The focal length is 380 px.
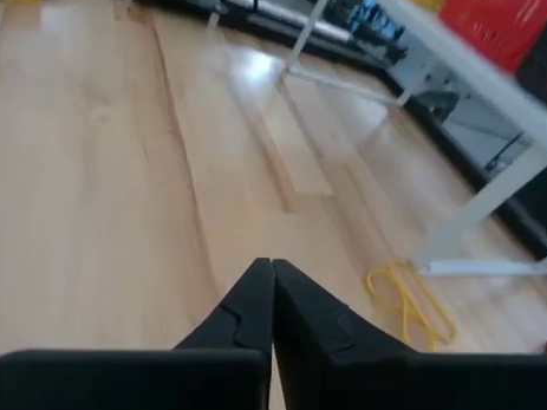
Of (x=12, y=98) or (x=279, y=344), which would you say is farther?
(x=12, y=98)

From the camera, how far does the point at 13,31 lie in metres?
0.293

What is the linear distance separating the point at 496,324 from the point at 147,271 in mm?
281

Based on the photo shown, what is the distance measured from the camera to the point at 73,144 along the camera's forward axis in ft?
0.788

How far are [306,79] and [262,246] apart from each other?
321 millimetres

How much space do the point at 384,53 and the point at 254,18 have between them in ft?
0.895

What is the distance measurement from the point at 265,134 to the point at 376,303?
18.1cm

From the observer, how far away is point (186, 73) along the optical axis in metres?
0.373

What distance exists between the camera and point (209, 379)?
33 mm

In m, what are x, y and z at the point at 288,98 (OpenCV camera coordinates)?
(0.017, -0.122, 0.443)

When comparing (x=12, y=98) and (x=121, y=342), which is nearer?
(x=121, y=342)

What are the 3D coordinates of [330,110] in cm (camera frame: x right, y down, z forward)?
(6.8, -11.4, 47.2)

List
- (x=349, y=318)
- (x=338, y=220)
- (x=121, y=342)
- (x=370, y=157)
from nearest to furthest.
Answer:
(x=349, y=318) < (x=121, y=342) < (x=338, y=220) < (x=370, y=157)

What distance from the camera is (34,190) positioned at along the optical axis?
20.3 centimetres

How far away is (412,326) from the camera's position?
27.2 centimetres

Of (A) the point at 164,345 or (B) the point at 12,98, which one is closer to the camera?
(A) the point at 164,345

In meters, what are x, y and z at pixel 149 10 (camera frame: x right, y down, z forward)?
(-0.146, -0.230, 0.439)

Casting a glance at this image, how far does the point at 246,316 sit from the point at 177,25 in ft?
1.491

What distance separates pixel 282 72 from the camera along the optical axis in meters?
0.490

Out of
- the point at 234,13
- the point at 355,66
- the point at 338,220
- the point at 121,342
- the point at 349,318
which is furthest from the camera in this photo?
the point at 355,66

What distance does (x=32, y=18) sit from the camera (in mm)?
317

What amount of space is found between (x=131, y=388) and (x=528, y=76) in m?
0.333

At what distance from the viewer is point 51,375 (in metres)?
0.032
